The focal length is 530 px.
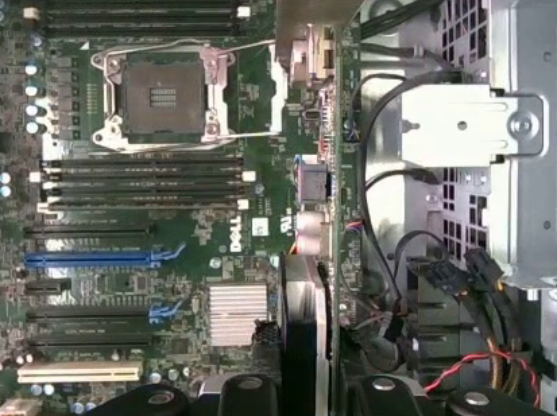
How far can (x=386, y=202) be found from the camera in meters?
0.404

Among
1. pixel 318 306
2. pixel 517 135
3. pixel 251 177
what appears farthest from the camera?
pixel 251 177

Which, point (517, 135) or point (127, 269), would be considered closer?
point (517, 135)

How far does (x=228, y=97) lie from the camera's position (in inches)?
15.05

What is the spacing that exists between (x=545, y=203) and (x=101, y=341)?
31.6 cm

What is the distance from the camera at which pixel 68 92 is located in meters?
0.378

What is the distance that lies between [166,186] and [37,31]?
144mm

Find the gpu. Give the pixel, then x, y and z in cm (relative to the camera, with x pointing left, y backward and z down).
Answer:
[308, 325], at (-0.7, -13.5, 2.9)

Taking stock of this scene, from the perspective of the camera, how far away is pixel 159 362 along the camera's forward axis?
39.7 centimetres

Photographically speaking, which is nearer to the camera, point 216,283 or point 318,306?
point 318,306

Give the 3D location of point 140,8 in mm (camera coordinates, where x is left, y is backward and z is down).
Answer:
(99, -375, -143)

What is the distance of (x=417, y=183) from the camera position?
406 millimetres

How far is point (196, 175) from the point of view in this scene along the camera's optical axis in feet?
1.261

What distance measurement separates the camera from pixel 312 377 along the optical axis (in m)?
0.132

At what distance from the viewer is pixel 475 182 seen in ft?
1.096

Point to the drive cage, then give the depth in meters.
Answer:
(554, 123), 0.310 meters

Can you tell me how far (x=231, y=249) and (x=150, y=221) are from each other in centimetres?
6.2

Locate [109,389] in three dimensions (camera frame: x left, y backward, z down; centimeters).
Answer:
(12.4, -39.7, 13.4)

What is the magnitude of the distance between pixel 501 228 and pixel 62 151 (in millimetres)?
301
